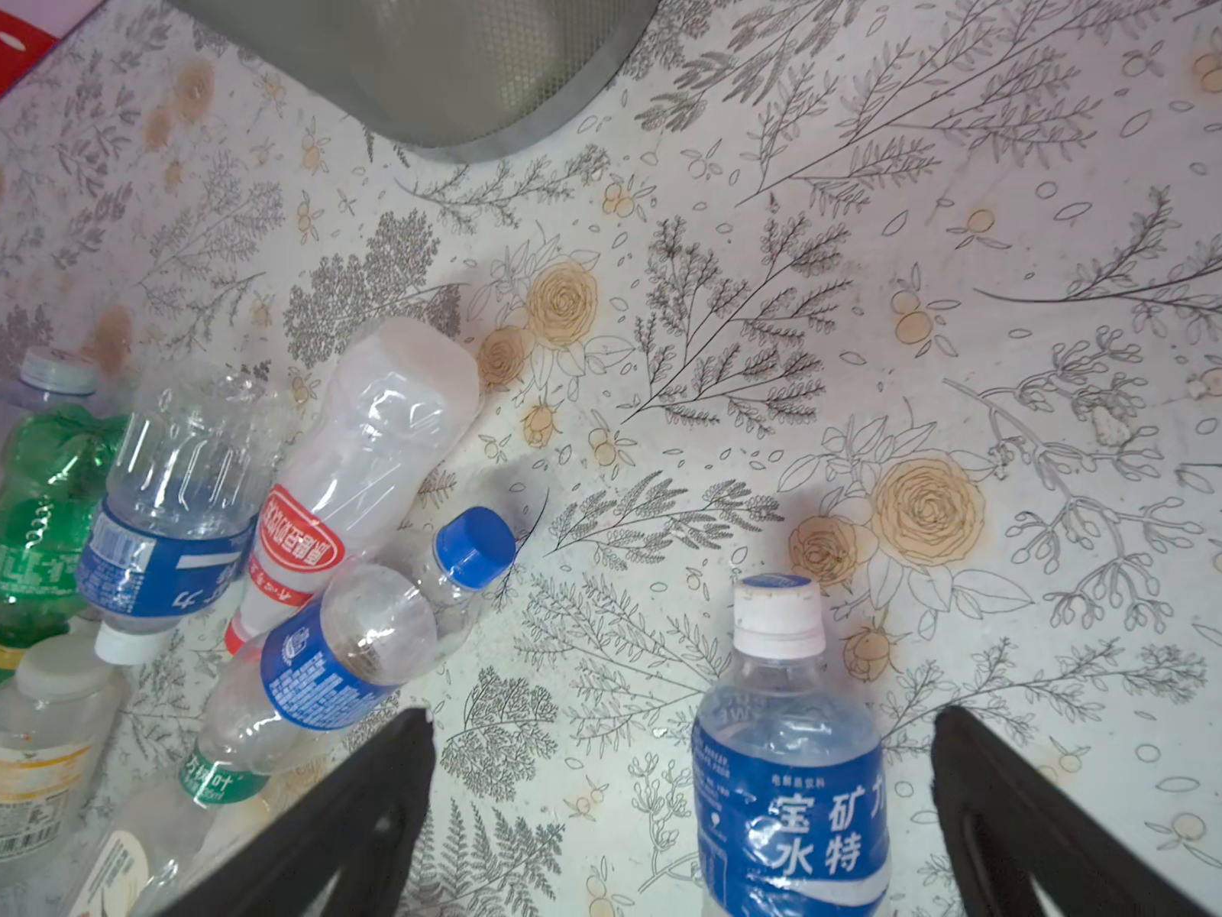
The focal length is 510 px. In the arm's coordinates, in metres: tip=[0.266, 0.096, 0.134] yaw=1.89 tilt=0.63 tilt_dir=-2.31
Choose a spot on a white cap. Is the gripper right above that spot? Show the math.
White cap: at (776, 600)
Going straight down, the gripper lands at: (759, 628)
Error right in the picture: about 0.005 m
Error up in the picture: about 0.009 m
Picture right, in the arm's axes = (cos(yaw), sin(yaw)) = (cos(1.89), sin(1.89)) = (-0.314, 0.949)
Picture up, in the arm's axes = (-sin(yaw), cos(yaw)) = (-0.949, -0.314)
Move = error right * picture right + error up * picture up = 0.005 * (-0.314, 0.949) + 0.009 * (-0.949, -0.314) = (-0.010, 0.002) m
New position = tip + move = (0.266, 0.096) + (-0.010, 0.002) = (0.256, 0.098) m
Length of the move = sqrt((-0.010)^2 + 0.002^2) = 0.010 m
Lined up (within 0.02 m)? 0.010 < 0.02, so yes
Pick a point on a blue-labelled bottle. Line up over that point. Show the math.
Blue-labelled bottle: at (786, 740)
Going straight down, the gripper lands at: (759, 628)
Error right in the picture: about 0.008 m
Error up in the picture: about -0.029 m
Picture right, in the arm's axes = (cos(yaw), sin(yaw)) = (cos(1.89), sin(1.89)) = (-0.314, 0.949)
Picture up, in the arm's axes = (-sin(yaw), cos(yaw)) = (-0.949, -0.314)
Move = error right * picture right + error up * picture up = 0.008 * (-0.314, 0.949) + (-0.029) * (-0.949, -0.314) = (0.025, 0.017) m
New position = tip + move = (0.266, 0.096) + (0.025, 0.017) = (0.291, 0.113) m
Length of the move = sqrt(0.025^2 + 0.017^2) = 0.030 m
Lined up already (within 0.02 m)? 0.030 >= 0.02, so no
